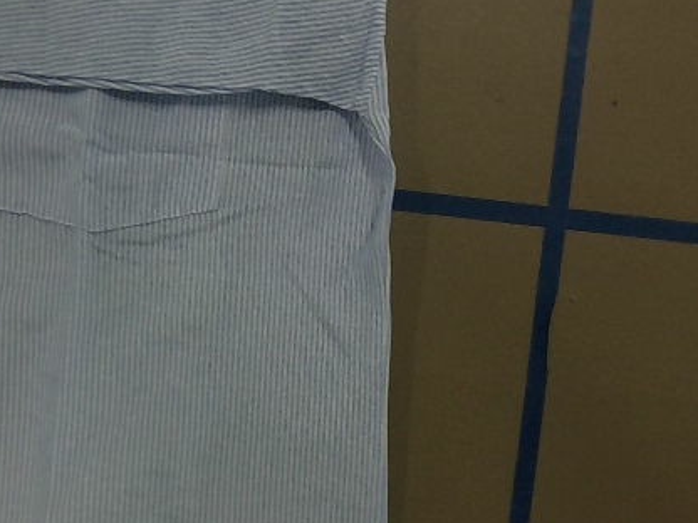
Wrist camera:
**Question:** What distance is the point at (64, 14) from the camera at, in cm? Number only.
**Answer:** 33.4

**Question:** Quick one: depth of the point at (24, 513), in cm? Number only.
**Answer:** 33.9

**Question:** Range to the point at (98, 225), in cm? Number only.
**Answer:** 33.8

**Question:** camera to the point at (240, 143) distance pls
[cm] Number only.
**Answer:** 34.6

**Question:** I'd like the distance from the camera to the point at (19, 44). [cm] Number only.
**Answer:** 33.4

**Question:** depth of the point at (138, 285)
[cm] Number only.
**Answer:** 34.2

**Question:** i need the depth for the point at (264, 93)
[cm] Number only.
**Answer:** 34.5

